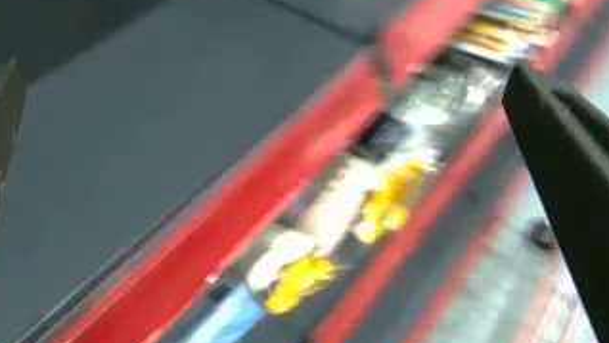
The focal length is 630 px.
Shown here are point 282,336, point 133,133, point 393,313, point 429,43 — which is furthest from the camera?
point 393,313

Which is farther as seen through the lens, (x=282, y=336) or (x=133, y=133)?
(x=282, y=336)

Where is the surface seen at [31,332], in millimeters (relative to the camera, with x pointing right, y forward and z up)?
(-123, 276, -73)

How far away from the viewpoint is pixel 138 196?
328 millimetres

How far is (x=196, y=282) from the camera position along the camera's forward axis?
0.338 meters

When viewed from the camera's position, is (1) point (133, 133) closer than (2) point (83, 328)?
No

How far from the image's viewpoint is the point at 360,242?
2.775 ft

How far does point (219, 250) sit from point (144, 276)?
5.1cm

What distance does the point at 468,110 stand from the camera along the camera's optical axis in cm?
100.4

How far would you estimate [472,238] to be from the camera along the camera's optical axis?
136.0 cm

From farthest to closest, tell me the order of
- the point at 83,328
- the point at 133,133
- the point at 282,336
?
the point at 282,336 > the point at 133,133 > the point at 83,328

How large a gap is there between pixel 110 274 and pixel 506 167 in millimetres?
1318

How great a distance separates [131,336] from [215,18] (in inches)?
9.11

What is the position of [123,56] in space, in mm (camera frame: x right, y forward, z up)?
(-121, 405, 77)

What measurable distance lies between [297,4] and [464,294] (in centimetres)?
109.3

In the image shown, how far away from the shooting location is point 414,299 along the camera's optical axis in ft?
4.084

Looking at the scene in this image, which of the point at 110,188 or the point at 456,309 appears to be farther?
the point at 456,309

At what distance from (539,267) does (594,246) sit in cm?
147.6

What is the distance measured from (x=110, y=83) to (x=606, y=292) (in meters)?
0.335

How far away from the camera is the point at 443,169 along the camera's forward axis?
0.926 m

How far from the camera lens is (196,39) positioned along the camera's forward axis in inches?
16.62

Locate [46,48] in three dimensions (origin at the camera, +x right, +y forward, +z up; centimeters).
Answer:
(-17.7, 40.8, 8.4)

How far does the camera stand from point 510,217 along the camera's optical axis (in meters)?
1.564
